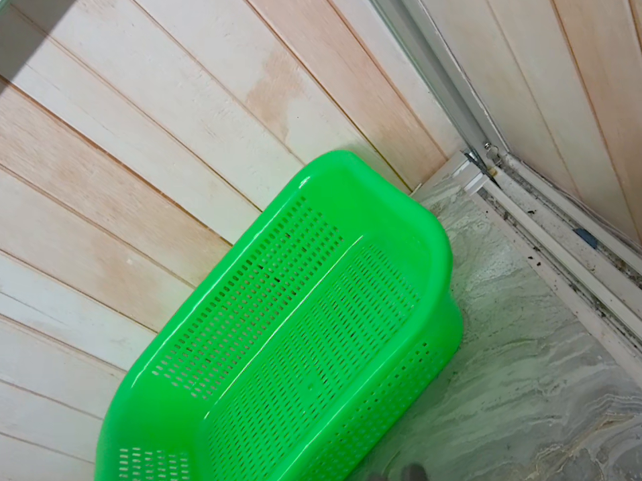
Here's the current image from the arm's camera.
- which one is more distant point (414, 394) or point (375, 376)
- point (414, 394)
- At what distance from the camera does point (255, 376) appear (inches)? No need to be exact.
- 20 in
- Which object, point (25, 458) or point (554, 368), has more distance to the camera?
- point (25, 458)
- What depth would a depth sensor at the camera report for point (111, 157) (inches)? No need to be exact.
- 18 in
